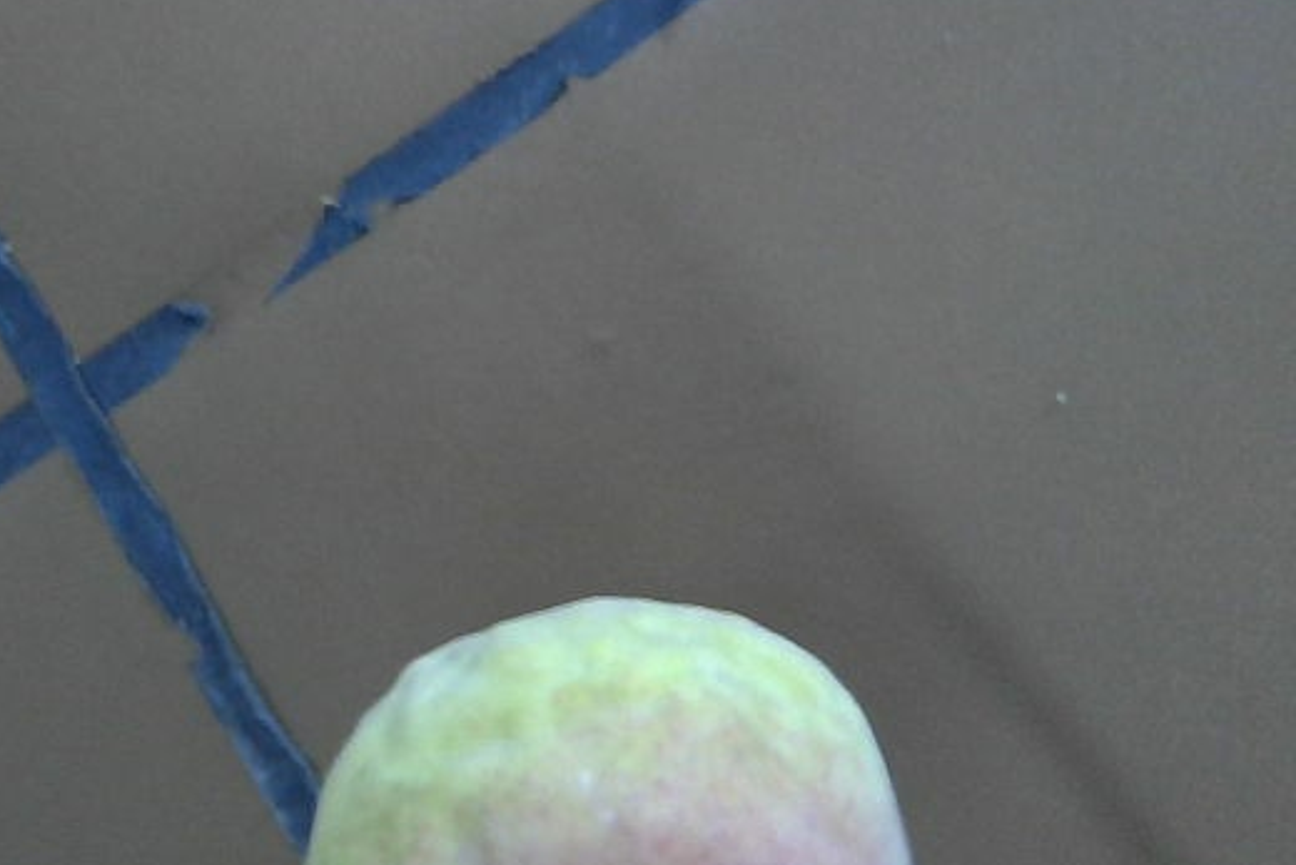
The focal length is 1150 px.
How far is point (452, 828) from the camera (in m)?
0.13
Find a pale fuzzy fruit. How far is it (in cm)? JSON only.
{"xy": [601, 759], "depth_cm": 13.0}
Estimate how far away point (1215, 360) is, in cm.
17.2
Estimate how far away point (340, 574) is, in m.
0.19
